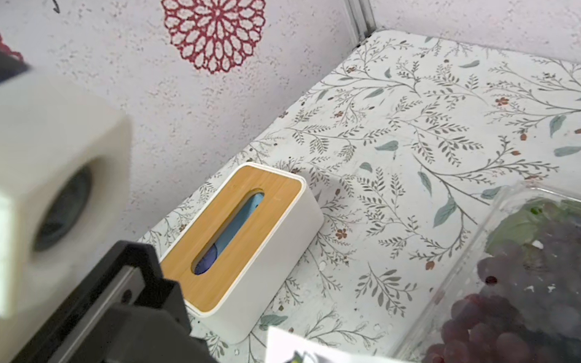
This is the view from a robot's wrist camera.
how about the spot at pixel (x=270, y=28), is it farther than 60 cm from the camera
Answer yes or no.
Yes

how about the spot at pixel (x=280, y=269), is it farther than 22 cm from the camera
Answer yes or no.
Yes

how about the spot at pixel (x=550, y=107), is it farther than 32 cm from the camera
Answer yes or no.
Yes

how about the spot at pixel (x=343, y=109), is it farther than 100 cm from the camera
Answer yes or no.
No

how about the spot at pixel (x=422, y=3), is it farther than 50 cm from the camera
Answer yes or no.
Yes

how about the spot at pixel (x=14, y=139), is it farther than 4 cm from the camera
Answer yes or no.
Yes

